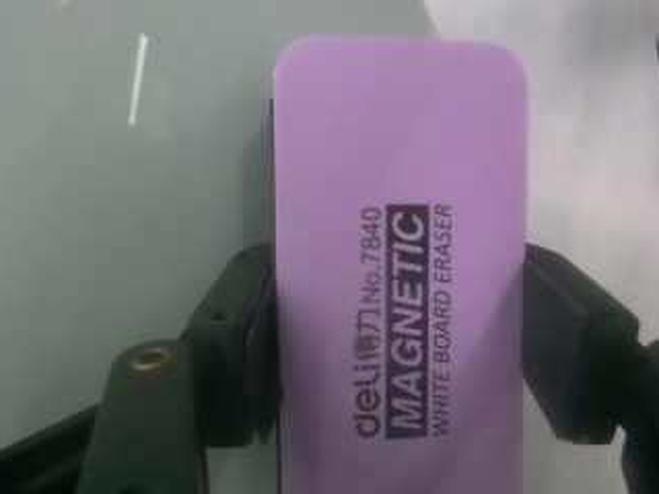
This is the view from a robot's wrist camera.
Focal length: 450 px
How far does the purple magnetic whiteboard eraser at pixel (398, 237) lie from the point of view of this shot? Round it. -> 8cm.
In this photo, does the spot at pixel (532, 126) lie less than 50cm from the point the shot was taken from? -> Yep.
Check: the spot at pixel (592, 196) nearer than 30cm to camera? -> Yep.
camera to the spot at pixel (456, 190) distance pls
Round it. -> 8cm.
Between the spot at pixel (202, 278) and the spot at pixel (388, 270), which is nearer the lens? -> The spot at pixel (388, 270).
What's the distance from my viewpoint to the spot at pixel (408, 435)? Round it. -> 8cm.
I'm checking: the spot at pixel (291, 291) further than 5cm from the camera? -> Yep.
